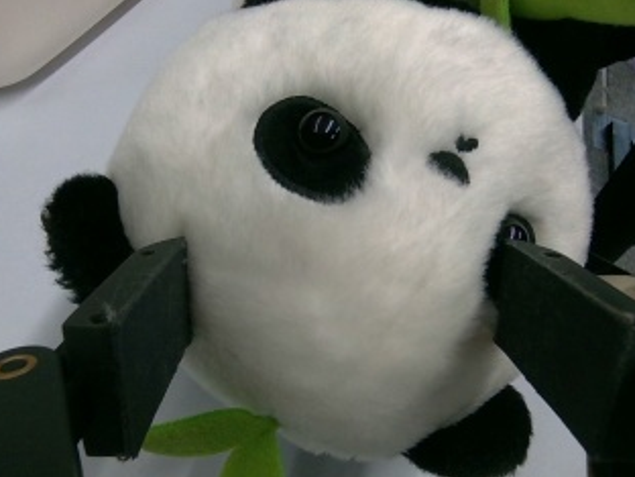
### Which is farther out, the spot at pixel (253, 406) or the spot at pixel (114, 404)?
the spot at pixel (253, 406)

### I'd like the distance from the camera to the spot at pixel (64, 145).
19.7cm

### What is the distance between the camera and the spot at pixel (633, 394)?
6.5cm

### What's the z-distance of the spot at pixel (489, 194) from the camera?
10.4cm

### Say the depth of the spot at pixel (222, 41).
9.5cm

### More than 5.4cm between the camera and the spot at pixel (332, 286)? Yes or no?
yes

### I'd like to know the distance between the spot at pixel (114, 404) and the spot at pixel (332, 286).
5.1cm

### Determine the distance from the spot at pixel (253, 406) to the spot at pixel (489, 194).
7.2cm

